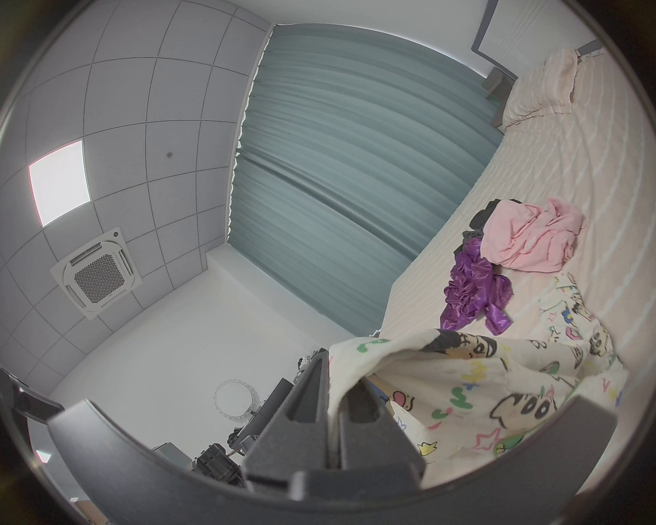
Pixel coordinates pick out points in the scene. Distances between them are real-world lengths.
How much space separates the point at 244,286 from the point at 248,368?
1.161 meters

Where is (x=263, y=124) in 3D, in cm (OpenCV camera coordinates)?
(-73.0, -158.2, 163.0)

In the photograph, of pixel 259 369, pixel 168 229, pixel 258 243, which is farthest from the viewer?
pixel 258 243

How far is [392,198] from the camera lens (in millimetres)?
1493

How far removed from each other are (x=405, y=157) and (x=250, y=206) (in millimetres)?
2013

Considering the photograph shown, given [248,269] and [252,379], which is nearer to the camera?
[252,379]

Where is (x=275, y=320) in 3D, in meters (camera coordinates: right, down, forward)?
(-0.766, 0.838, 2.466)

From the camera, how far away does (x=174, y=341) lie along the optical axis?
181.0cm

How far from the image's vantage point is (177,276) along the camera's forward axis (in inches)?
88.60

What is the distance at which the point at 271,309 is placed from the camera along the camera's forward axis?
7.901ft

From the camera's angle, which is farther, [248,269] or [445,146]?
[248,269]

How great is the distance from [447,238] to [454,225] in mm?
99

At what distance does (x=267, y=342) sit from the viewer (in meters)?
2.396

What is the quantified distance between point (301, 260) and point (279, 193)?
2.939 ft

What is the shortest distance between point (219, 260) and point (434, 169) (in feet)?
10.109

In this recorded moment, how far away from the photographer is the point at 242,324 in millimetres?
2433

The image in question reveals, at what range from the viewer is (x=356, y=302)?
2285mm

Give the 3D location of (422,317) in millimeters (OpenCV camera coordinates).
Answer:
(439, 251, 744)

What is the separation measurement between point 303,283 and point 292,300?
35.3 centimetres

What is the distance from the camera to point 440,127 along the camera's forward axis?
1.039 metres

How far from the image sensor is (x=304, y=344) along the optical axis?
2447 mm

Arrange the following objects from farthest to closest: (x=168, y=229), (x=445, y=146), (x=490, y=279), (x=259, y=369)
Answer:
(x=259, y=369)
(x=168, y=229)
(x=445, y=146)
(x=490, y=279)

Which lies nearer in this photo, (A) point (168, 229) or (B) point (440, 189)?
(B) point (440, 189)
